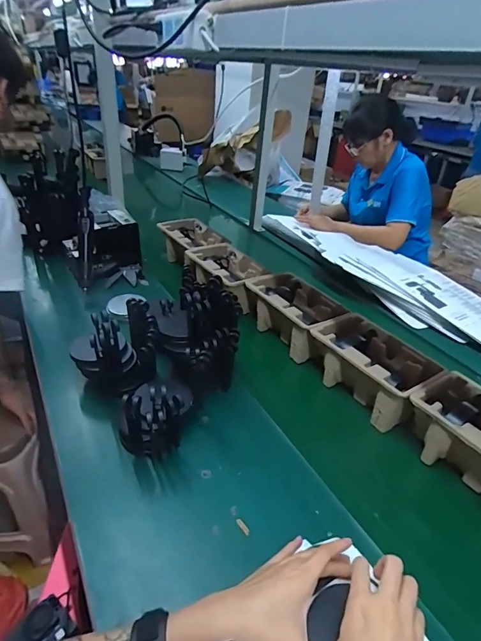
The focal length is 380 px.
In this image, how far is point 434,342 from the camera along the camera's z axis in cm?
97.7

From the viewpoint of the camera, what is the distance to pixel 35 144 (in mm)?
2265

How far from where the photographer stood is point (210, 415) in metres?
0.69

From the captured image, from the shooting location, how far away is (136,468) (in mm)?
600

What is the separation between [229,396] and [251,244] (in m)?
1.02

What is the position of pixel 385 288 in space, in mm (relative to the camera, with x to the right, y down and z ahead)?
(414, -92, 1085)

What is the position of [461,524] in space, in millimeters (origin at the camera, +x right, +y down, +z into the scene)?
(361, 333, 620)

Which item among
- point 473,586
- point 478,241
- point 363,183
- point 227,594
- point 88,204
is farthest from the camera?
point 478,241

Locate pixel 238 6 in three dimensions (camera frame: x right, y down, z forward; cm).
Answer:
(-0.2, -44.0, 53.1)

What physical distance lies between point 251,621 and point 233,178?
2269mm

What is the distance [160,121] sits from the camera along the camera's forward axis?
2562 millimetres

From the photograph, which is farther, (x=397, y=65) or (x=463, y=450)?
(x=397, y=65)

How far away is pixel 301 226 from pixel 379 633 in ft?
4.42

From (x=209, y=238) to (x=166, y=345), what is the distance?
545mm

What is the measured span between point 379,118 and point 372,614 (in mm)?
1520

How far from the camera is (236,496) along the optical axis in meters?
0.56

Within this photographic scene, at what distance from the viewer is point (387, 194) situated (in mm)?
1455

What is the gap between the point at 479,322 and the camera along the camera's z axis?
1.02 meters

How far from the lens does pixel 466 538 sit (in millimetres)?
612

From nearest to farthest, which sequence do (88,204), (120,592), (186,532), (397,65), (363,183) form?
(120,592), (186,532), (397,65), (88,204), (363,183)

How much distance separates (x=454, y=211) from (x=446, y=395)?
162.5 centimetres

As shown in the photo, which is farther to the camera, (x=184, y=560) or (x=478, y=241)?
(x=478, y=241)

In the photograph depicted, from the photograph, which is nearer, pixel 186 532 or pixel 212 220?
pixel 186 532
